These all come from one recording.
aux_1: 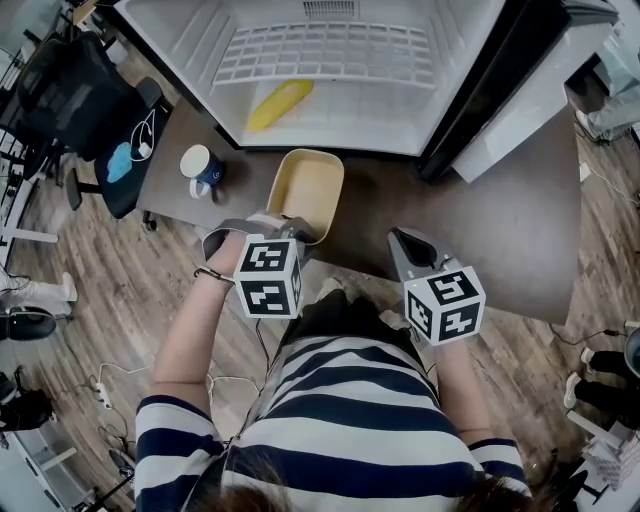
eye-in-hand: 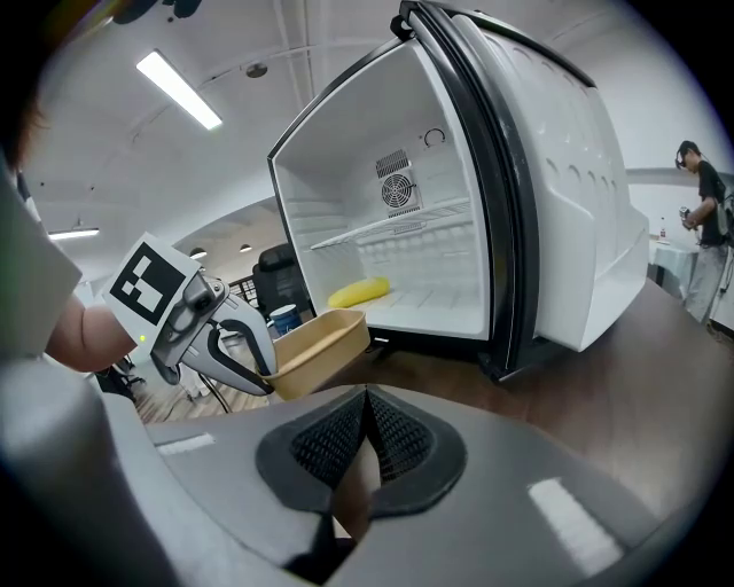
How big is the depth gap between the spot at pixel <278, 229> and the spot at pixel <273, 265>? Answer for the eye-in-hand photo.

The spot at pixel <278, 229> is farther by 2074 millimetres.

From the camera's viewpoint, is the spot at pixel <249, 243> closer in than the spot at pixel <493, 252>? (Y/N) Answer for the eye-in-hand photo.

N

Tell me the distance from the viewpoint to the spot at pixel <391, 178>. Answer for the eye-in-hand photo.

The camera is 393 millimetres from the spot at pixel <391, 178>.

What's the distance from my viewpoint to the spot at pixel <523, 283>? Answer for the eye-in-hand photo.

The depth is 126 millimetres.

